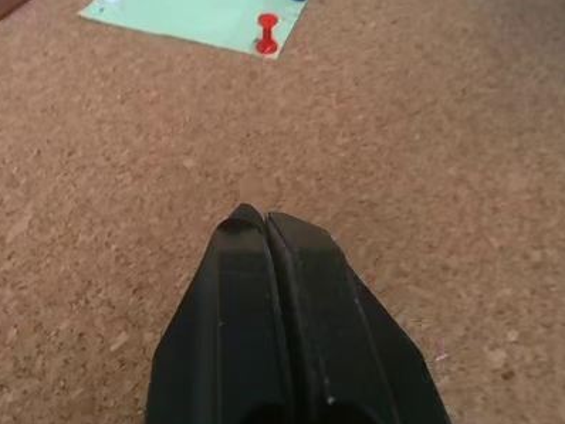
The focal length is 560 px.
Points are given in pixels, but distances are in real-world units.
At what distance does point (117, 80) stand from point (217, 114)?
3.6 centimetres

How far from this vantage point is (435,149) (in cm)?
15.9

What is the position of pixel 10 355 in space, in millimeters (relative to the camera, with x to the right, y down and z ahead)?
(-56, 30, 110)

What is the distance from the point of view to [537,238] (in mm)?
140

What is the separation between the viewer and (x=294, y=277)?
0.07 m

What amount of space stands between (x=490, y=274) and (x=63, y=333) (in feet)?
0.31

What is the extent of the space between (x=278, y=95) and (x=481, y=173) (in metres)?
0.06

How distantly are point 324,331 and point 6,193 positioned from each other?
0.10 m

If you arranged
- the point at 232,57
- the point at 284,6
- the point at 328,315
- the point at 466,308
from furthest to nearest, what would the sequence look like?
the point at 284,6 > the point at 232,57 > the point at 466,308 > the point at 328,315

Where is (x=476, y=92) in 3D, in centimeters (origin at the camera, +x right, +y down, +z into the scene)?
(5.9, -3.7, 17.6)

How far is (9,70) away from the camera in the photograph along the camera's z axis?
6.66 inches

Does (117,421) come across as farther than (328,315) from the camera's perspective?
Yes

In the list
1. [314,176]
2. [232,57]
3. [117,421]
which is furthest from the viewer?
[232,57]

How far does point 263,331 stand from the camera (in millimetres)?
67

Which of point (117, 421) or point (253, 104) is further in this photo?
point (253, 104)

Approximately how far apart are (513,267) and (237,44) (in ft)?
0.36

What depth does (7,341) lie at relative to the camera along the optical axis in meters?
0.11

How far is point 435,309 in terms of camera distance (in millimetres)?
127

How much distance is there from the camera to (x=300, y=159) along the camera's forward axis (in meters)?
0.15

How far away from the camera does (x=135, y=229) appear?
0.437 ft

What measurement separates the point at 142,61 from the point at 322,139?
66 mm

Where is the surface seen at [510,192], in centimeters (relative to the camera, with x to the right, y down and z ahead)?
(5.8, -0.5, 15.0)

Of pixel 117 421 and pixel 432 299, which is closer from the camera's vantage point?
pixel 117 421
